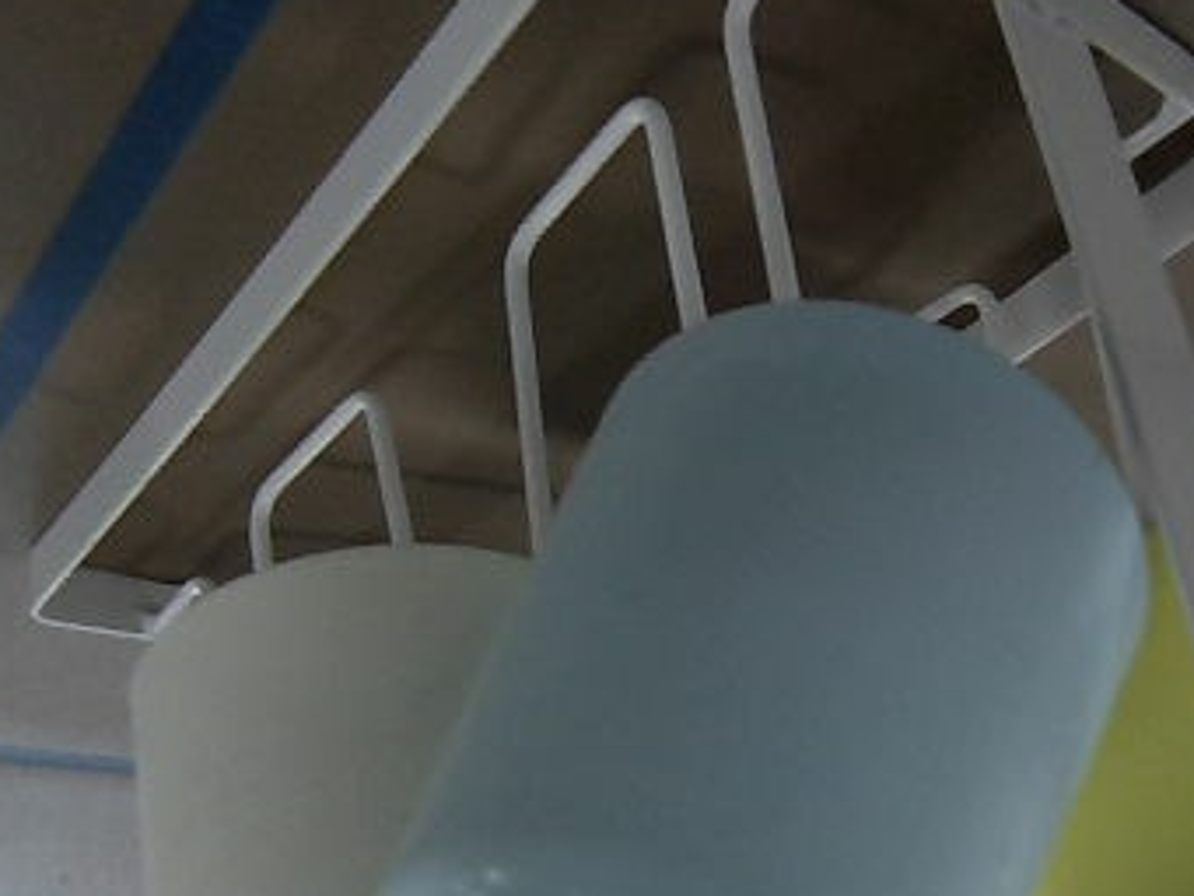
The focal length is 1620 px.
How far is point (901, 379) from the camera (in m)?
0.174
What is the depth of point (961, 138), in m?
0.274
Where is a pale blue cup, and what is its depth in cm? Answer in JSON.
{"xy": [765, 764], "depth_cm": 15.3}
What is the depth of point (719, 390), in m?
0.176
